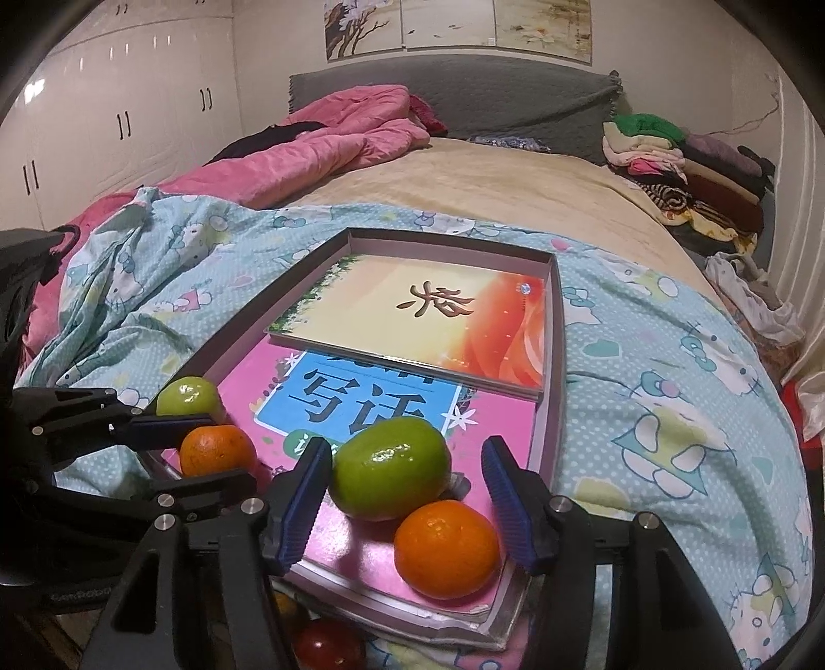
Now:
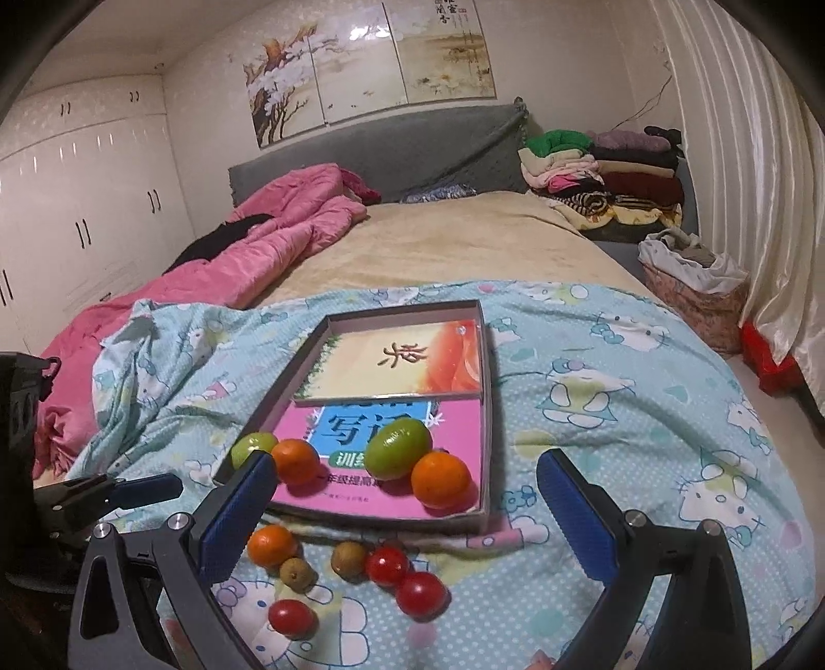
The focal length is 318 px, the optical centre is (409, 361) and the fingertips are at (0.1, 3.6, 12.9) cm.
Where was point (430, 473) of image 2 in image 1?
[431, 552]
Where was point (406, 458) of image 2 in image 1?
[397, 496]
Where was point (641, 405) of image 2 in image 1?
[735, 479]
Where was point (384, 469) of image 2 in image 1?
[358, 502]
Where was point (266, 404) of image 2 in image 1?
[231, 331]
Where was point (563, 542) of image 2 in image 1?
out of view
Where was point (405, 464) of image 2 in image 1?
[393, 504]
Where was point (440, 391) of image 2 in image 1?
[480, 374]
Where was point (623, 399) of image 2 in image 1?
[720, 464]
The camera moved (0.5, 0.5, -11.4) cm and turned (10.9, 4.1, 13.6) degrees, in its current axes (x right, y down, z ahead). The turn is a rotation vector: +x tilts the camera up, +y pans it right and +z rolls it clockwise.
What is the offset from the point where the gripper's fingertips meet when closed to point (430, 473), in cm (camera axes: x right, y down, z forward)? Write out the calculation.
Match in image 1: (431, 552)
Lens distortion: significant, but it mostly cancels in the depth
Corrected for the turn = (431, 552) rotated by (-10.9, -4.1, -13.6) degrees = (468, 634)
Disparity in y = 634 - 473 = 161 px
Pixels from centre = 634 - 361 = 273 px
Depth = (focal length · move down - pixels from centre · move ahead) / disparity = (318 · 0.5 - 273 · (-11.4)) / 161 = (159 - (-3112.2)) / 161 = 3271.2 / 161 = 20.3 cm
Right of the camera ≈ 1.4 cm
Down from the camera ≈ 7.5 cm
From the fingertips = (right, down, depth) - fingertips = (1.4, 7.5, 20.3) - (0.1, 3.6, 12.9) = (1.3, 3.9, 7.4) cm
Between the fingers? no
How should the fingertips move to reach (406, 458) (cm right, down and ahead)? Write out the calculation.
Match in image 1: (397, 496)
Lens distortion: small
Corrected for the turn = (397, 496) rotated by (-10.9, -4.1, -13.6) degrees = (415, 576)
Disparity in y = 576 - 458 = 118 px
Pixels from centre = 576 - 361 = 215 px
Depth = (focal length · move down - pixels from centre · move ahead) / disparity = (318 · 0.5 - 215 · (-11.4)) / 118 = (159 - (-2451)) / 118 = 2610 / 118 = 22.1 cm
Right of the camera ≈ -0.2 cm
Down from the camera ≈ 7.0 cm
From the fingertips = (right, down, depth) - fingertips = (-0.2, 7.0, 22.1) - (0.1, 3.6, 12.9) = (-0.3, 3.4, 9.2) cm
Between the fingers? no
